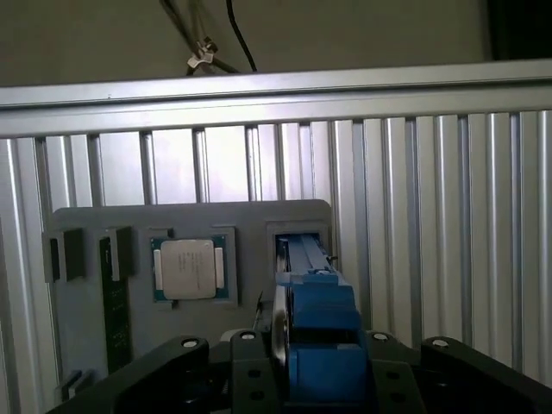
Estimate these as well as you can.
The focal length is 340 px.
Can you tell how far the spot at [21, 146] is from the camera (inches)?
Approx. 9.9 in.
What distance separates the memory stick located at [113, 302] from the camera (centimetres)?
Approx. 23.2 cm.
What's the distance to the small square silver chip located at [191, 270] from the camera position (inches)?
Approx. 9.3 in.
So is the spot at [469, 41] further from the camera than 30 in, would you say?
Yes.
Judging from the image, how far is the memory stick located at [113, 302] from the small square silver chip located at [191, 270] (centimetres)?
Approx. 5.8 cm.
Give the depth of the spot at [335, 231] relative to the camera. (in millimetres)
Approx. 258 mm.
